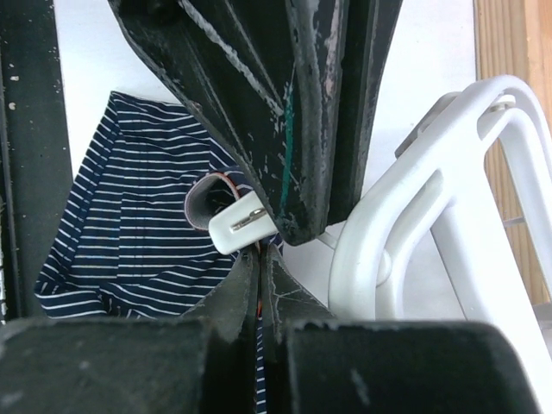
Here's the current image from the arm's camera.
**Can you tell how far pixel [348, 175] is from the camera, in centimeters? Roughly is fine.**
About 10 cm

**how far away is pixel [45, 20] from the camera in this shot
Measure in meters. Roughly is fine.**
About 0.28 m

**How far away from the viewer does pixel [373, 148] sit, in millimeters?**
About 305 mm

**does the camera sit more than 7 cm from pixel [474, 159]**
Yes

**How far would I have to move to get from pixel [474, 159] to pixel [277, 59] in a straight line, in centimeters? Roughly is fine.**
About 8 cm

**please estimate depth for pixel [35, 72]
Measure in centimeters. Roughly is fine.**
About 27 cm

